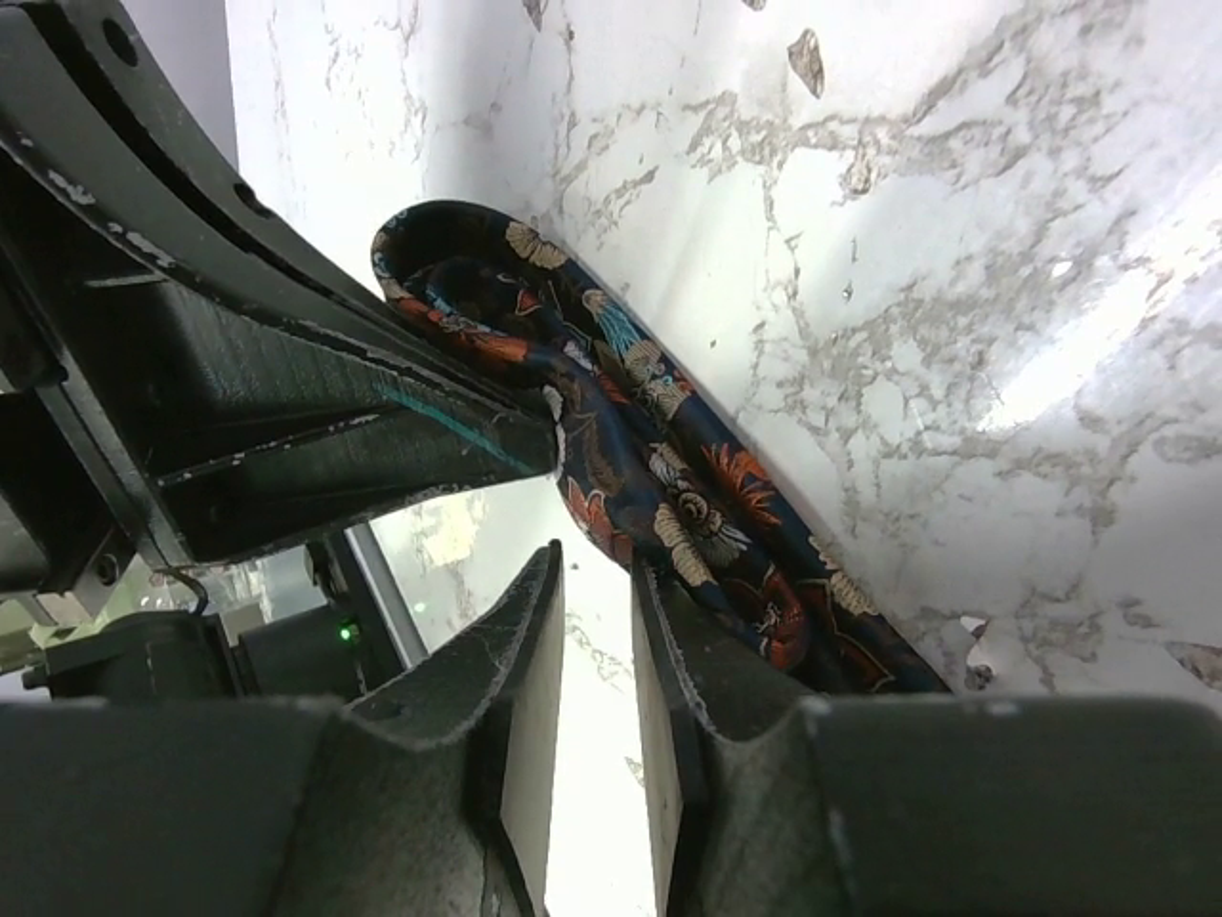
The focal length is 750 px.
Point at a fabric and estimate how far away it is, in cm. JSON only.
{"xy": [659, 482], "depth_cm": 14.0}
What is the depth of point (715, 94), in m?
0.12
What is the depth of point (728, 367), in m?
0.14
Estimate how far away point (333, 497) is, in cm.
16.0
